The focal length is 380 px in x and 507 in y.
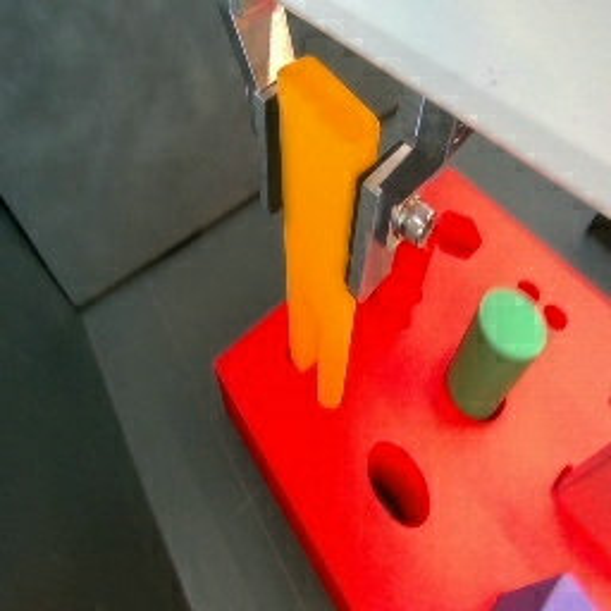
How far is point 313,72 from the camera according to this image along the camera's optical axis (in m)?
0.12

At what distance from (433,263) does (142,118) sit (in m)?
0.25

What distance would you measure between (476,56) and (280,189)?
0.09 m

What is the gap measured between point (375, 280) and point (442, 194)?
0.20 metres

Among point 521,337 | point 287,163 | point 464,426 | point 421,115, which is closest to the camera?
point 421,115

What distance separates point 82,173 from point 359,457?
263 mm

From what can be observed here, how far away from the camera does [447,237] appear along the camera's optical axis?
0.30m

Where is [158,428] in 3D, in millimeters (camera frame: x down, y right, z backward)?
(64, -98, -262)

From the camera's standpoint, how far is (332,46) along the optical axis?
38.4 cm

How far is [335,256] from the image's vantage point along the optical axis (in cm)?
13.2

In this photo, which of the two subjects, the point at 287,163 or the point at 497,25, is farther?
the point at 287,163

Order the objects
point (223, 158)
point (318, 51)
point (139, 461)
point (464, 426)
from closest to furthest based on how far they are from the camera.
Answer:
point (464, 426)
point (139, 461)
point (223, 158)
point (318, 51)

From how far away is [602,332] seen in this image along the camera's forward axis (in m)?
0.24

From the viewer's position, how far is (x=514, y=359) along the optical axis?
175 millimetres

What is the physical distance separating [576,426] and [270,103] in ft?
0.70

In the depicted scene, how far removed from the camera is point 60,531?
16.3 cm

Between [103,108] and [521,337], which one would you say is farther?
[103,108]

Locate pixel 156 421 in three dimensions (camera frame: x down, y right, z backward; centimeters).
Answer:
(6.0, -10.1, -26.4)

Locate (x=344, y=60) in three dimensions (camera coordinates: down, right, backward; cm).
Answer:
(-19.5, 4.9, -39.1)

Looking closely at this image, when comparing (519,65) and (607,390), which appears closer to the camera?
(519,65)

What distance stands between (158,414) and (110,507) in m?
0.07

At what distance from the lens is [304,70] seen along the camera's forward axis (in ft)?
0.39

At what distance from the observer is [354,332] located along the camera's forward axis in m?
0.24
